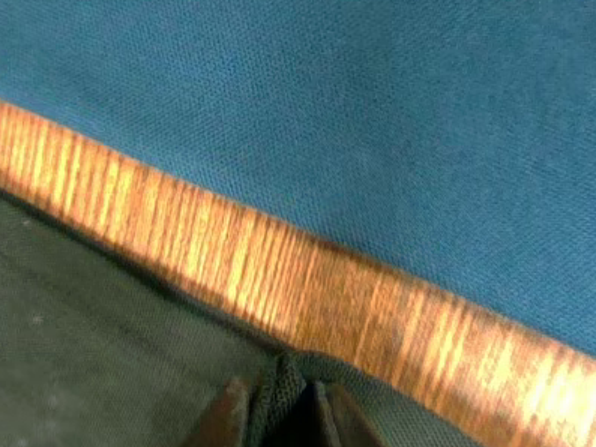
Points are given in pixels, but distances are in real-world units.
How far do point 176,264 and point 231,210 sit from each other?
0.069ft

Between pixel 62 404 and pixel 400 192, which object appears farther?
pixel 62 404

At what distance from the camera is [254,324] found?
0.407 feet

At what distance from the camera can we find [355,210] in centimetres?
11.4

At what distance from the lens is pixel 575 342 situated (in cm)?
10.6

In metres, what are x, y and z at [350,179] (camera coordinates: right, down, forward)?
(0.012, -0.010, 0.113)

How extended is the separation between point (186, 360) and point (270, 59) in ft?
0.26

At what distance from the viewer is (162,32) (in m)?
0.12

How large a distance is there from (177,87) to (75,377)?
0.275 ft

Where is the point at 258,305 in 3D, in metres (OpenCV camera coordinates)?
(-0.010, 0.021, 0.123)

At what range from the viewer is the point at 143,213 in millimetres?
128

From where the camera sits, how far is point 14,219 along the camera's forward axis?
13.6 cm

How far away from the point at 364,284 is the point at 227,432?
57 mm

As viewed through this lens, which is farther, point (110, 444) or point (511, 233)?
point (110, 444)

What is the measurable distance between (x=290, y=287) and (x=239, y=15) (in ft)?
0.22

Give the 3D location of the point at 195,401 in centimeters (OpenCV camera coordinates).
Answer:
(-2.6, 4.6, 12.5)

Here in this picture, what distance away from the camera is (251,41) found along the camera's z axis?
11.5 centimetres

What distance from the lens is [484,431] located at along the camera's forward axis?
114 millimetres

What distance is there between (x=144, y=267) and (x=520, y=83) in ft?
0.33

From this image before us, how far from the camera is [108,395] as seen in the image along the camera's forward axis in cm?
13.1

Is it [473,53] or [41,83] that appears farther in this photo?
[41,83]
